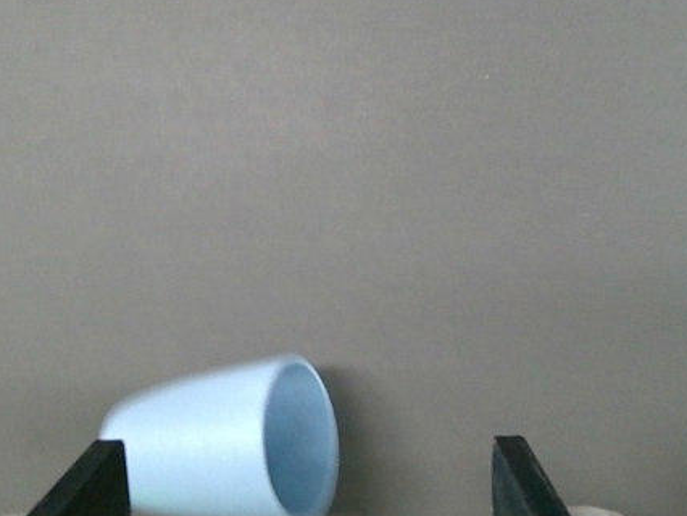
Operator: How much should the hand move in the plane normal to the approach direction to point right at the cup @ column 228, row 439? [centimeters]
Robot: left: 4.6 centimeters; down: 3.8 centimeters
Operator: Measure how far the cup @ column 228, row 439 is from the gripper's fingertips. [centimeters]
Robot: 13.0 centimeters
